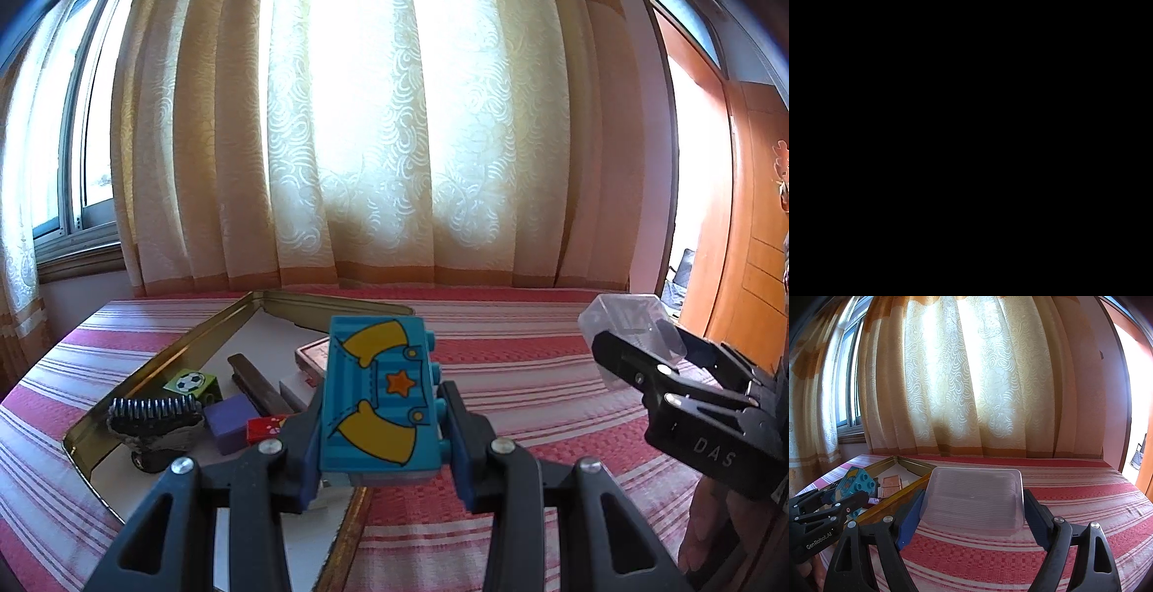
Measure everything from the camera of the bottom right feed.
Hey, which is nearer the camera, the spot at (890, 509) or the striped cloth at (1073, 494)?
the spot at (890, 509)

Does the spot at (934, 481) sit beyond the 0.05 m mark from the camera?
yes

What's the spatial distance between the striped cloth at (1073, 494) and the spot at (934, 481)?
approx. 0.306 m

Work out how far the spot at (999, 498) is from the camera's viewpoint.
approx. 0.100 m

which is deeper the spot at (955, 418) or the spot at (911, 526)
the spot at (955, 418)

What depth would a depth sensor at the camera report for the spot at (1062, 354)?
approx. 0.291 m

